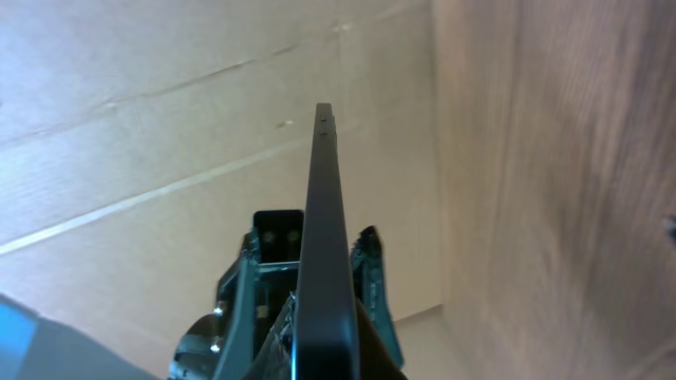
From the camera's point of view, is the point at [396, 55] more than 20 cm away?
yep
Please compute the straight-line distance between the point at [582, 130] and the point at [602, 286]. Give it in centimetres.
15 cm
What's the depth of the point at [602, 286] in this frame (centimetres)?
32 cm
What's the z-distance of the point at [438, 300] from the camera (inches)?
37 in
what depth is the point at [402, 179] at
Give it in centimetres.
62 cm
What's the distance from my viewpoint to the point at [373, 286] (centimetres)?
16 cm
